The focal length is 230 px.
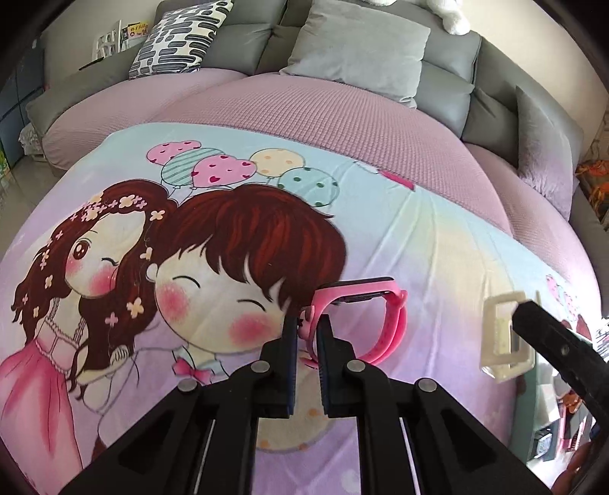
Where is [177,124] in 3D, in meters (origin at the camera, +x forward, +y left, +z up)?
(0.272, 0.191, 0.209)

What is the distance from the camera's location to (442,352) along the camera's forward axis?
143 millimetres

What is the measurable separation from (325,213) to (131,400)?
0.201 metres

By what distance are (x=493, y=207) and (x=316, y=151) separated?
1.144 feet

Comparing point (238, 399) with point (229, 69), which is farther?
point (229, 69)

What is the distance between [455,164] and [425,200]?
220mm

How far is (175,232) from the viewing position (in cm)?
15.7

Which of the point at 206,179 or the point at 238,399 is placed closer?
the point at 238,399

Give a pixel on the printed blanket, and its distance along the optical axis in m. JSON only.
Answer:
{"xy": [437, 266], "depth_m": 0.186}

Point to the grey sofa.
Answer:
[449,64]

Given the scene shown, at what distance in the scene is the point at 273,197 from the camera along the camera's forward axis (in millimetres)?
193

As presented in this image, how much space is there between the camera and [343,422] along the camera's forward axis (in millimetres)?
113

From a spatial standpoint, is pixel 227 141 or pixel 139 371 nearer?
pixel 139 371

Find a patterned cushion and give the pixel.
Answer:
(182, 38)

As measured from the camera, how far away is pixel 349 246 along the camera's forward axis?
180 millimetres

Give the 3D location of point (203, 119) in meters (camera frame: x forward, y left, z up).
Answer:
(0.301, 0.160, 0.229)

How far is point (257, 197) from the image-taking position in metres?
0.190

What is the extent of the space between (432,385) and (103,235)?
0.774 feet

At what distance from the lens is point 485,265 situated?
19.9cm

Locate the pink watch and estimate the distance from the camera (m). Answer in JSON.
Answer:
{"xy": [365, 324], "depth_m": 0.148}

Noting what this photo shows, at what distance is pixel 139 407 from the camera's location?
0.093 m
